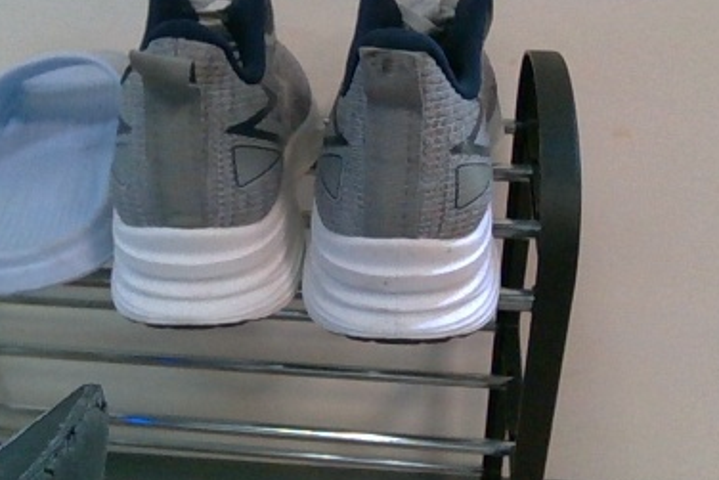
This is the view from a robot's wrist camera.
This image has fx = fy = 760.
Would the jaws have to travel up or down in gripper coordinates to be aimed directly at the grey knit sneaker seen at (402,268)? down
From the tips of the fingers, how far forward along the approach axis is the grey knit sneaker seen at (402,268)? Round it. 18 centimetres
